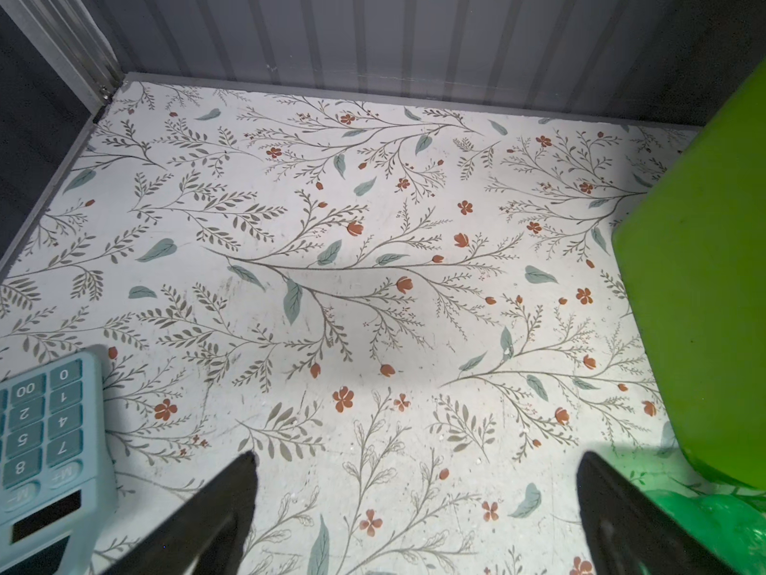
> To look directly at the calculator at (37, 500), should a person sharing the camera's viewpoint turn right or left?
Left
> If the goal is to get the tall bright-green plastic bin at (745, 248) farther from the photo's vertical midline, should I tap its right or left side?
Left
